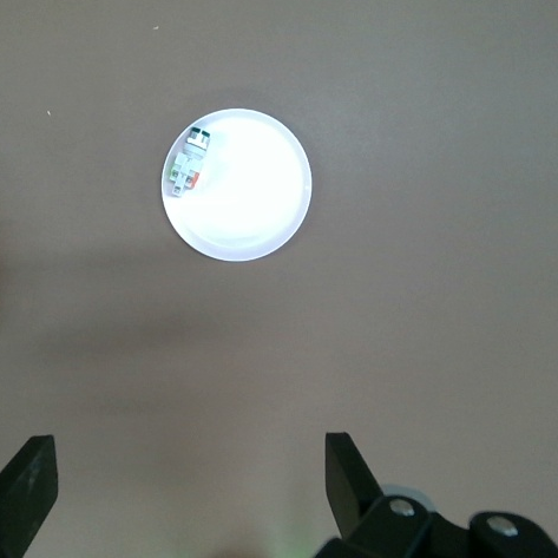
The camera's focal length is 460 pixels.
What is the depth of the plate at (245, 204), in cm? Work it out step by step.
True size: about 18.7 cm
Edge pixels: (236, 109), (236, 261)
Size in the image = 261 - 109 = 152 px
Distance from the camera = focal length * true size / size in the image = 460 * 18.7 / 152 = 56.6 cm
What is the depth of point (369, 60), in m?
0.549
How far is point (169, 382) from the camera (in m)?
0.635
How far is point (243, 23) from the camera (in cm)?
54.4
